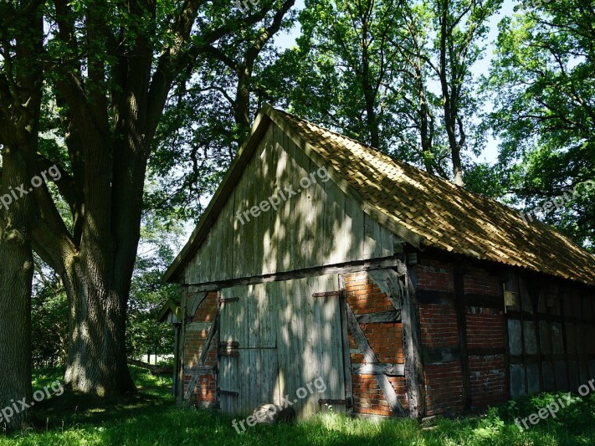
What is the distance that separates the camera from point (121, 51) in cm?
1526

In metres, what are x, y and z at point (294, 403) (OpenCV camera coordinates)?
(-0.07, 3.57, 10.49)

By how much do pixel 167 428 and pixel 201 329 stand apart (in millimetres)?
3681

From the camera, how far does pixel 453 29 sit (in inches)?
1017

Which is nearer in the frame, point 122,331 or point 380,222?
point 380,222

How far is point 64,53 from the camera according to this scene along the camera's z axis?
1067 centimetres

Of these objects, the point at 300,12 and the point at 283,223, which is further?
the point at 300,12

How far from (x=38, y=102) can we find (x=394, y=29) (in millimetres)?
18492

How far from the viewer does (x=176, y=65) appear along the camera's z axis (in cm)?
1614

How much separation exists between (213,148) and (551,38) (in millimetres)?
15657

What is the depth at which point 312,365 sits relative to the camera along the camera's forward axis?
33.6 feet

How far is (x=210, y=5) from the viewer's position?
645 inches

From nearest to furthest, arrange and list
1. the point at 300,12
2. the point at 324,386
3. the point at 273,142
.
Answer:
the point at 324,386 < the point at 273,142 < the point at 300,12

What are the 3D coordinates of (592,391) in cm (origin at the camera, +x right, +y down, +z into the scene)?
(769, 439, 1379)

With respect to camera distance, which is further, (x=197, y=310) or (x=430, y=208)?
(x=197, y=310)

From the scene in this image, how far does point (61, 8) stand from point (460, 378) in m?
11.7

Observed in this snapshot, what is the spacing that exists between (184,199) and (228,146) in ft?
9.38

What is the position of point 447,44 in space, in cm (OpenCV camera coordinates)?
(727, -864, 2568)

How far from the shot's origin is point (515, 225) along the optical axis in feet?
49.5

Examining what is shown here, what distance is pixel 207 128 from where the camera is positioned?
2076cm

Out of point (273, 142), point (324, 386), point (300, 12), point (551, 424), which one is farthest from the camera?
point (300, 12)

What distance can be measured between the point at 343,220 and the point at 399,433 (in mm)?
3908

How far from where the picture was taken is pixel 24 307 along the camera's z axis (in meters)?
9.97
